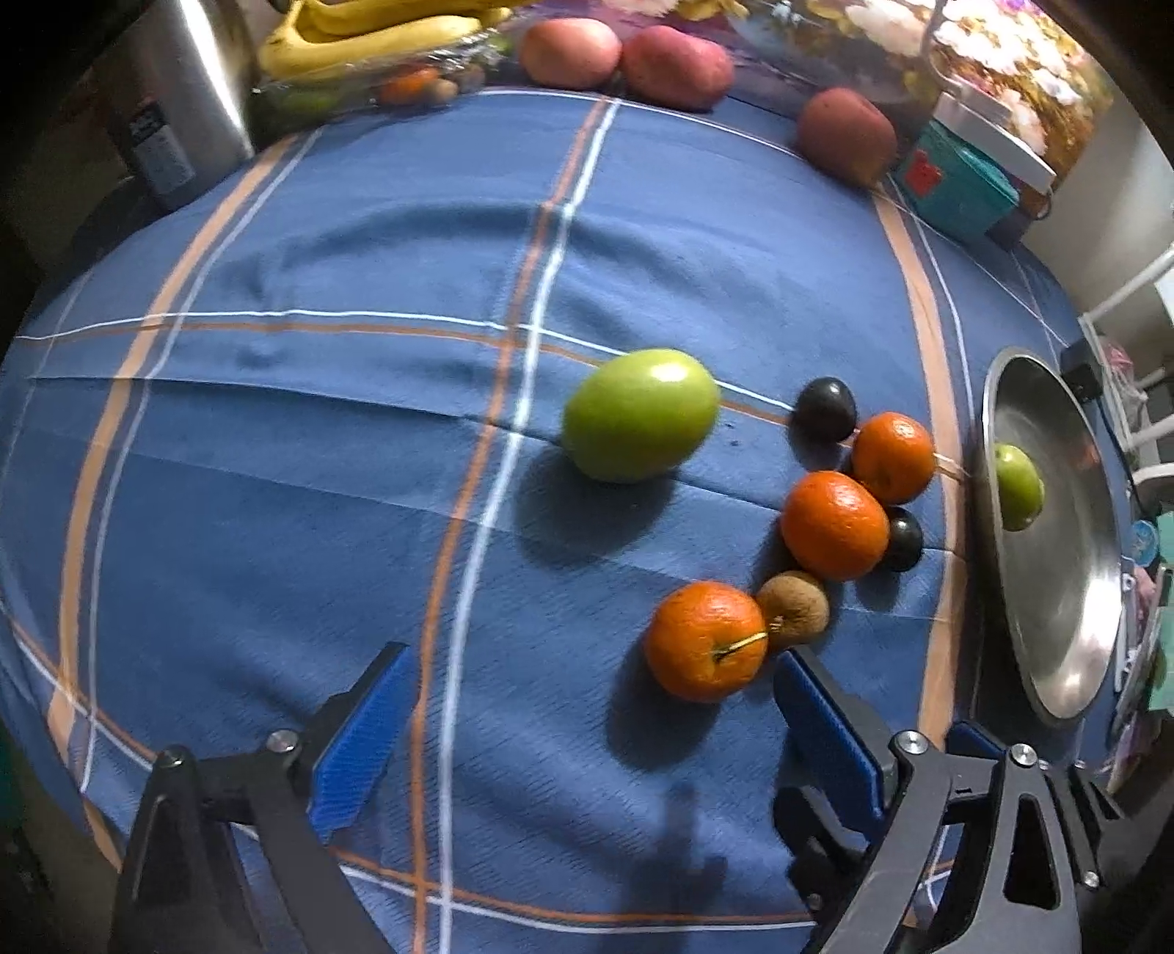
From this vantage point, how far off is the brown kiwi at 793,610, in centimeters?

13.1 cm.

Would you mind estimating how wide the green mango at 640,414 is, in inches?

2.0 in.

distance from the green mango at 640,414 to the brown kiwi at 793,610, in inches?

3.0 in.

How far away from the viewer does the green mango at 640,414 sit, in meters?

0.125 m.

